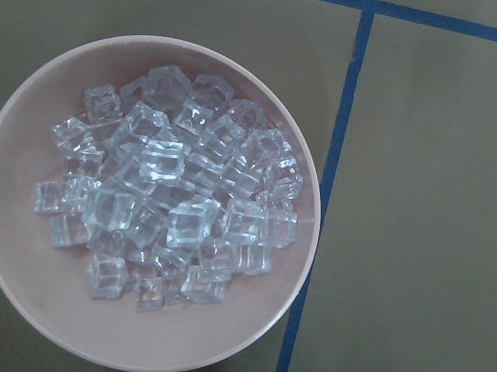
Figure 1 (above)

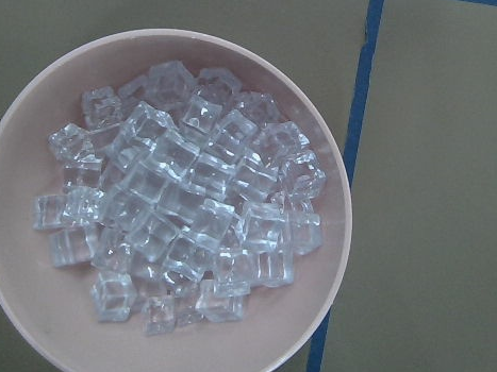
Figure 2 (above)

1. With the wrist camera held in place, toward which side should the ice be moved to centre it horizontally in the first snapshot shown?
right
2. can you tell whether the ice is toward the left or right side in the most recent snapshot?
left
